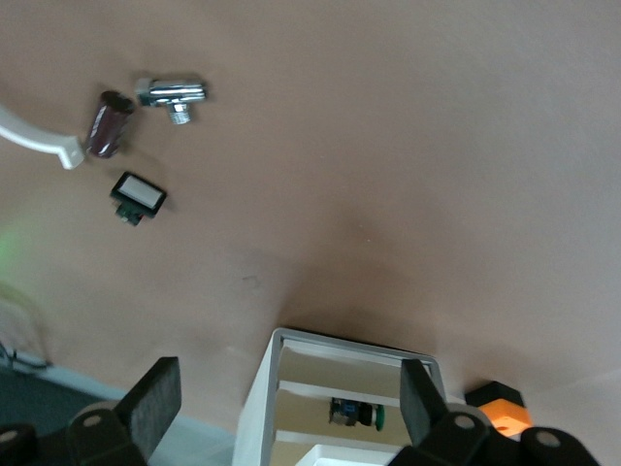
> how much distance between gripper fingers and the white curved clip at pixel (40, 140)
14.4 in
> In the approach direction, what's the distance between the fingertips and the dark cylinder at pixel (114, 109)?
7.2 in
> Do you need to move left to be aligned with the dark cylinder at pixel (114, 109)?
Yep
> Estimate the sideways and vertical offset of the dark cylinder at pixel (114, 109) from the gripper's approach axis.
Left: 6.6 in, up: 6.3 in
